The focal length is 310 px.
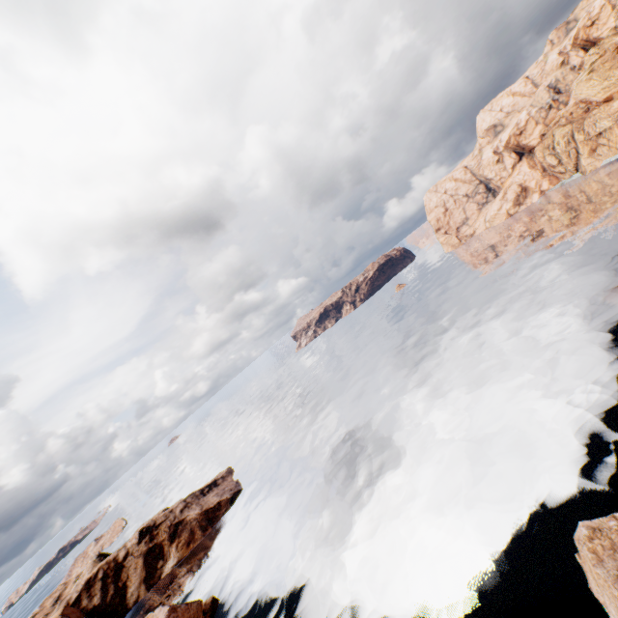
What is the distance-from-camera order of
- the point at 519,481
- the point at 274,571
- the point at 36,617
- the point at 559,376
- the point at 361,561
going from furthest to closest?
the point at 36,617, the point at 274,571, the point at 559,376, the point at 361,561, the point at 519,481

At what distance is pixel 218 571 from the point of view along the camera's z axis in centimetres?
5094

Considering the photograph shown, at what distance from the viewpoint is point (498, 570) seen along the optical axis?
939 inches

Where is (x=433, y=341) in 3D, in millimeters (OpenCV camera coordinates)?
(27582, 7191, 68688)

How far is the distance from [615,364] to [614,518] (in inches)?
720

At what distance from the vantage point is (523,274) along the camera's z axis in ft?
214

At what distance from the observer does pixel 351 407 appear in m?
69.4

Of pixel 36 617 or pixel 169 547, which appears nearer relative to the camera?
pixel 169 547

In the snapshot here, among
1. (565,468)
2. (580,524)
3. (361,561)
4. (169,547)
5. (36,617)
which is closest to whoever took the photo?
(580,524)

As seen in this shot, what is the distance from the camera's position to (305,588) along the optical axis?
3544cm

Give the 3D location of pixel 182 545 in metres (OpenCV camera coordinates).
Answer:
(-26.89, 50.00, 65.44)

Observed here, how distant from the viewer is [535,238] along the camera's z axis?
258ft

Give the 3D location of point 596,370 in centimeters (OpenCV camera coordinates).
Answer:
(3062, 654, 3294)

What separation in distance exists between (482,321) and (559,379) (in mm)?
26440

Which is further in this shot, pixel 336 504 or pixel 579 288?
pixel 579 288

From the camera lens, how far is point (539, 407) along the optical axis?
3406cm

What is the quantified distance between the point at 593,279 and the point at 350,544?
51000 mm

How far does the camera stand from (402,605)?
26.6m

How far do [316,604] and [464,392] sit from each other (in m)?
31.8

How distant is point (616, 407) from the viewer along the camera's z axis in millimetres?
28172

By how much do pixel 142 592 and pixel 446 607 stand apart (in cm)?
6732

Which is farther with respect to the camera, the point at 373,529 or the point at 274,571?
the point at 274,571

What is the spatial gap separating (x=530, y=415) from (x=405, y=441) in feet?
56.5
